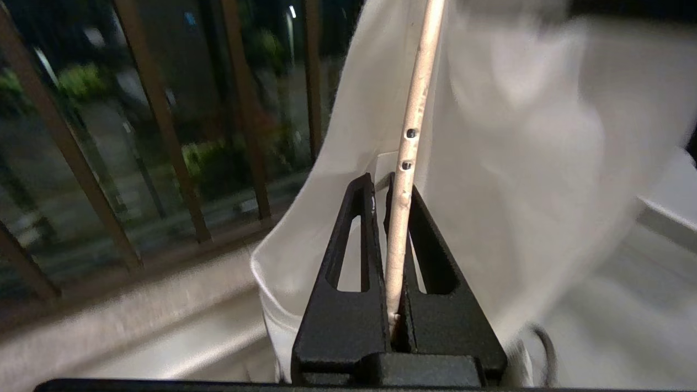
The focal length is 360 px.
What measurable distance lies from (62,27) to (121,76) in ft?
0.27

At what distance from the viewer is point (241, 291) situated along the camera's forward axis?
67.3 cm

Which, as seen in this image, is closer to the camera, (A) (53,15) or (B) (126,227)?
(A) (53,15)

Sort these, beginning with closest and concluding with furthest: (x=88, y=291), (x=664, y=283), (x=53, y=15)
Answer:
(x=53, y=15) < (x=88, y=291) < (x=664, y=283)

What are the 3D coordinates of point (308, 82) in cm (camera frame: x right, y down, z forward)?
(-7.5, -21.1, 66.9)

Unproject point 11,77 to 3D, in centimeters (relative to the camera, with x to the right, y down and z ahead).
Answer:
(-41.8, -14.8, 44.3)

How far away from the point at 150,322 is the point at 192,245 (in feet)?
0.49

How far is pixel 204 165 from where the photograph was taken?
653 mm

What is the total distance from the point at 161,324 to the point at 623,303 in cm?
115.3

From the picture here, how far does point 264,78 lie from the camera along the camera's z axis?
62.9 centimetres

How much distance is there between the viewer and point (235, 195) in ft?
2.36

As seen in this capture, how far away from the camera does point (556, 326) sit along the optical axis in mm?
923

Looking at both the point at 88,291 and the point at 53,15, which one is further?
the point at 88,291

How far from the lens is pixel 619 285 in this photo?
103.3 centimetres

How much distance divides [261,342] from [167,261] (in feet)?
0.96

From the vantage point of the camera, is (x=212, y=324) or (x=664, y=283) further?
(x=664, y=283)

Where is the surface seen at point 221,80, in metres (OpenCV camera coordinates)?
(-0.210, -0.191, 0.593)

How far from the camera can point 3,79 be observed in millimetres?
441

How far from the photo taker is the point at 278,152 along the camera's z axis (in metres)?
0.73

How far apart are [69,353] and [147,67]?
47.2 cm

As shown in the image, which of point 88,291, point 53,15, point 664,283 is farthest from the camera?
point 664,283

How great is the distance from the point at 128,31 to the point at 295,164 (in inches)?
14.53

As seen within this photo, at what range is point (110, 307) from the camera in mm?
628
